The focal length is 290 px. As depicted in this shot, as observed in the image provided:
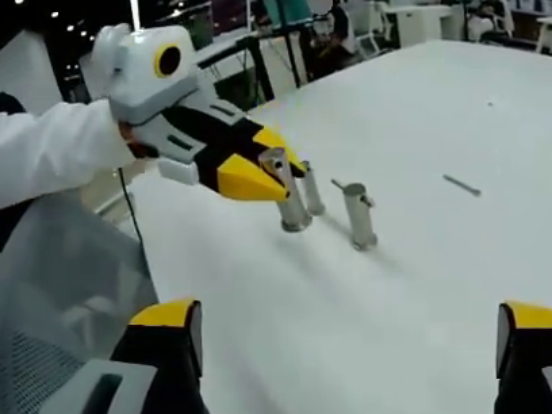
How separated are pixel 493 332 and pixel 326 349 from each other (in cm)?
12.6

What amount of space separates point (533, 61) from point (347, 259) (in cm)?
86.5

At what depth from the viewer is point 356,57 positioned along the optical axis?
225.9 centimetres

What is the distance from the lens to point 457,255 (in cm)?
21.5

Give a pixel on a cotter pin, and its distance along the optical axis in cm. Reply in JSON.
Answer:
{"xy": [311, 188], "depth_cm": 30.2}

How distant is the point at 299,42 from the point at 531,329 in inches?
96.35

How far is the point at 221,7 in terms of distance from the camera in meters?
0.77

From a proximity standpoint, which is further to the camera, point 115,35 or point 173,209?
point 173,209

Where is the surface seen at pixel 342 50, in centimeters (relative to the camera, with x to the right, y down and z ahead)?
(54.7, -138.0, 222.5)

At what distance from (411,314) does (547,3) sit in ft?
18.03

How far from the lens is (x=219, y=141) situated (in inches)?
9.17

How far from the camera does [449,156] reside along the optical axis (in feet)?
1.05

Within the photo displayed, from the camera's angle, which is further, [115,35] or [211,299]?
[211,299]

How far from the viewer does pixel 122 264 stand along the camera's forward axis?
1.146 ft

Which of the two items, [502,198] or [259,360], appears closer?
[259,360]

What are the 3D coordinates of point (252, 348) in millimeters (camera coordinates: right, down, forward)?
(-24, 117, 220)

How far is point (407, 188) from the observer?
11.87 inches

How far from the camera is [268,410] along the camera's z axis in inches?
6.83
